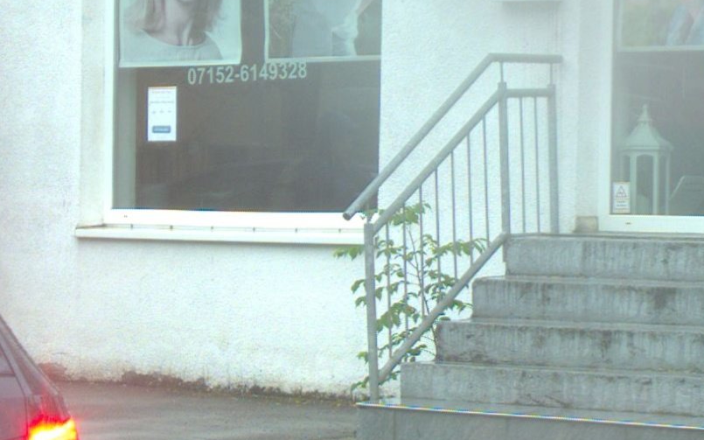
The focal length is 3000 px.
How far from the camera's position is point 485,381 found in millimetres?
13386

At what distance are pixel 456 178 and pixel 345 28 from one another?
1279 mm

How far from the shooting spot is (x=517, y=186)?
15.0m

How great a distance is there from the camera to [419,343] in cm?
1540

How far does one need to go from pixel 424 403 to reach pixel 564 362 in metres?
0.65

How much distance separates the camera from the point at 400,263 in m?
15.5

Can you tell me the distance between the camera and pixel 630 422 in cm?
1268

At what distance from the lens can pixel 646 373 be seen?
43.4ft

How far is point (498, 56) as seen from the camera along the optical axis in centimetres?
1511

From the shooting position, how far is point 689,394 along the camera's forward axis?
41.8 ft

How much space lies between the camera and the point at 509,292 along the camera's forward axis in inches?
550

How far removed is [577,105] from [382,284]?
1.55m

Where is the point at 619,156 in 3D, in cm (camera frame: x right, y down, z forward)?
(132, -31, 1482)

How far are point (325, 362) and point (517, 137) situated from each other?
5.57 ft

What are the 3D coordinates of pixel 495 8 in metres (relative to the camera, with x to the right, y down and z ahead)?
(0.72, -1.06, 15.14)

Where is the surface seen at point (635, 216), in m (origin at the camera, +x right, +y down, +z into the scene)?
(1.39, -0.02, 14.82)

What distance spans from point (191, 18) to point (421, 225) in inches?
120
